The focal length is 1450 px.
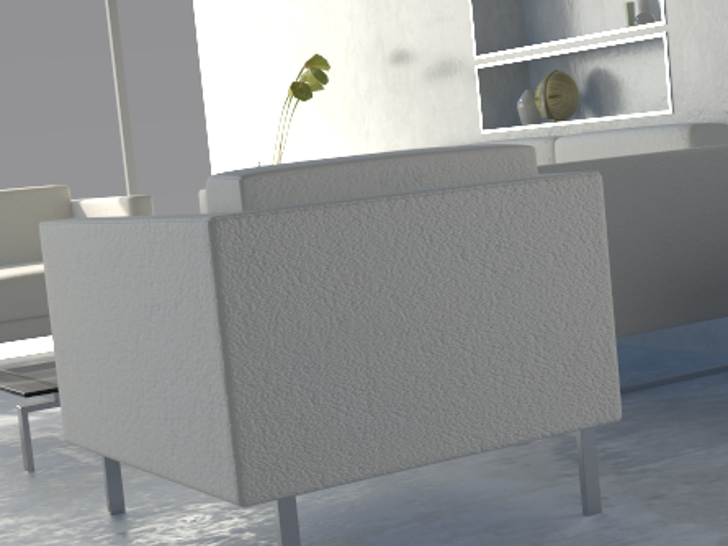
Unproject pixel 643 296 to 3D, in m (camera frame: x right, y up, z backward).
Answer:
(0.69, -0.06, -3.59)

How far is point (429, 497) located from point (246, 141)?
3.93 metres

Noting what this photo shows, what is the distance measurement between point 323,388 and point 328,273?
0.18 m

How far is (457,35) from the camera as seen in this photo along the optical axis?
5.01 metres

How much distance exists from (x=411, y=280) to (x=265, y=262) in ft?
0.85

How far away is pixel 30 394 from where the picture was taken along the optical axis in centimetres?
335

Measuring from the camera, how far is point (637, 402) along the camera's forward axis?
3.50 meters

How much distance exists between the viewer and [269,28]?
6.18 metres

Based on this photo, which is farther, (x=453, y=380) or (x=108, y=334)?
(x=108, y=334)

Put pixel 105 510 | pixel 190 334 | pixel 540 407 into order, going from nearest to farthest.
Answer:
pixel 190 334, pixel 540 407, pixel 105 510

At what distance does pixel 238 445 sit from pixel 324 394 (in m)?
0.16

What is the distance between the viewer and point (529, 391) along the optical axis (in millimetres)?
2429

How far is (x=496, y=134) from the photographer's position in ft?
16.0

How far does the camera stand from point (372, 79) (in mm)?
5521

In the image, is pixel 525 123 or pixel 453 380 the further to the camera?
pixel 525 123

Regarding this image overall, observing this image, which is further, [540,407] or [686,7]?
[686,7]

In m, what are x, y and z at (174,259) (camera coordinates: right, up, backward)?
(-0.30, 0.02, -2.25)

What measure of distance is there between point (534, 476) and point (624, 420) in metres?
0.52

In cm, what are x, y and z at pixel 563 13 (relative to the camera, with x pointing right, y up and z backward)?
(66, 86, -484)

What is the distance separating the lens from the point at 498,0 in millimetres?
4967

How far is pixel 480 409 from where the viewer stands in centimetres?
238

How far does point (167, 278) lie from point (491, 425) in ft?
1.91

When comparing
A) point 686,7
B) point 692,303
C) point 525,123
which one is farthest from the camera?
point 525,123
